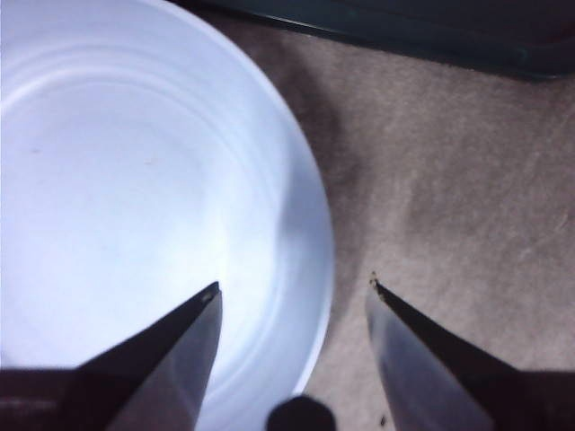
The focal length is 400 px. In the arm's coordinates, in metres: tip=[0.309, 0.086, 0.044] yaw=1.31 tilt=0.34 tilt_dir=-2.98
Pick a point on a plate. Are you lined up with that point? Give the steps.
Plate: pixel (160, 174)
Where the gripper would land: (301, 279)
Error right in the picture ~ -0.059 m
Error up in the picture ~ 0.039 m
Picture right, in the arm's axes = (cos(yaw), sin(yaw)) = (cos(1.31), sin(1.31)) = (0.258, 0.966)
Picture up, in the arm's axes = (-sin(yaw), cos(yaw)) = (-0.966, 0.258)
Move = error right * picture right + error up * picture up = -0.059 * (0.258, 0.966) + 0.039 * (-0.966, 0.258) = (-0.053, -0.047) m
Target = tip + move = (0.309, 0.086) + (-0.053, -0.047) = (0.256, 0.039) m
Length of the move = sqrt((-0.053)**2 + (-0.047)**2) = 0.071 m
Lined up (within 0.02 m)? 0.071 >= 0.02, so no
